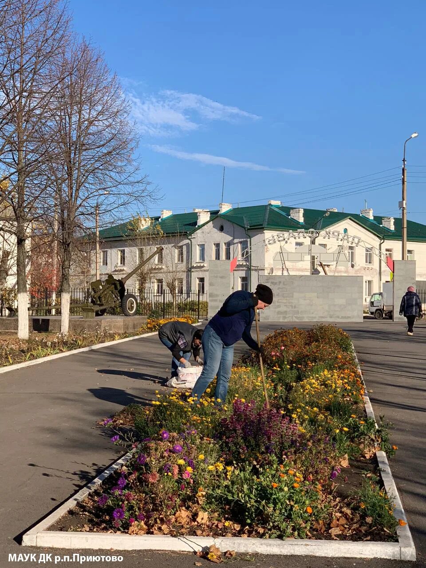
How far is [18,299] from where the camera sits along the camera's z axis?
1816 cm

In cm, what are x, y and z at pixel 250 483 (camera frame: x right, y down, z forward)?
(30, 156, 496)

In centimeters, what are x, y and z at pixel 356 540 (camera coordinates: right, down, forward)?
(100, 179, 439)

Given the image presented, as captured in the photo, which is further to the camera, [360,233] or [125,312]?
[360,233]

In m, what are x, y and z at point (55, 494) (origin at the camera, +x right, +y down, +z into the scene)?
(-1.37, 1.82, 5.46)

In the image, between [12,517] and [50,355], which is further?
[50,355]

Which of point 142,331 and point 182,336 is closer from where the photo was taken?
point 182,336

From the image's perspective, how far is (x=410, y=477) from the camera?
592 cm

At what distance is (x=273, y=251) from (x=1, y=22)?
1637 inches

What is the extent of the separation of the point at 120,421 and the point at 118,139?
13.3 meters

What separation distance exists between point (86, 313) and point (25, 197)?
594 cm

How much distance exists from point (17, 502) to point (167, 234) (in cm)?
5527

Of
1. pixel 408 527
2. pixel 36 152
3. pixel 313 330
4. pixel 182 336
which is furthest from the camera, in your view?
pixel 313 330

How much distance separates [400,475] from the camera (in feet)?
19.7

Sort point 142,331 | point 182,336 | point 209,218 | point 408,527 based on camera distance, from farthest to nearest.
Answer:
point 209,218 > point 142,331 > point 182,336 > point 408,527

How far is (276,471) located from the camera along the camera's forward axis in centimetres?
507

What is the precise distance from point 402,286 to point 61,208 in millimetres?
18515

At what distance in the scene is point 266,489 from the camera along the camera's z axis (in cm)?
473

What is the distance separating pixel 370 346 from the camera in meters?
18.6

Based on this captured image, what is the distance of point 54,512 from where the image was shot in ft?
15.9

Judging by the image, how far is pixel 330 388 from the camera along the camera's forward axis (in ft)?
29.3

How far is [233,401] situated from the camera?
7969 millimetres

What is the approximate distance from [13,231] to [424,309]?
3618 centimetres
